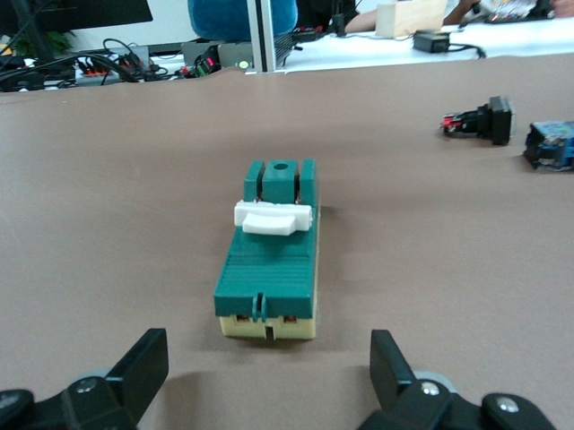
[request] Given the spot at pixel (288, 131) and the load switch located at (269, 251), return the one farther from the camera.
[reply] the spot at pixel (288, 131)
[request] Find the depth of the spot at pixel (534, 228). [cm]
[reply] Approximately 21.9 centimetres.
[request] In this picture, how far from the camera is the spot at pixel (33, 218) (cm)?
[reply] The camera is 27.5 centimetres from the spot at pixel (33, 218).
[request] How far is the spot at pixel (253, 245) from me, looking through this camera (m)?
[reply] Approximately 0.177 metres.
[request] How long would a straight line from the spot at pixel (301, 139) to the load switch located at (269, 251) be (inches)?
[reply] 9.1 inches
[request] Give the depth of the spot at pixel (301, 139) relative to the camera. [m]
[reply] Depth: 0.378 metres.
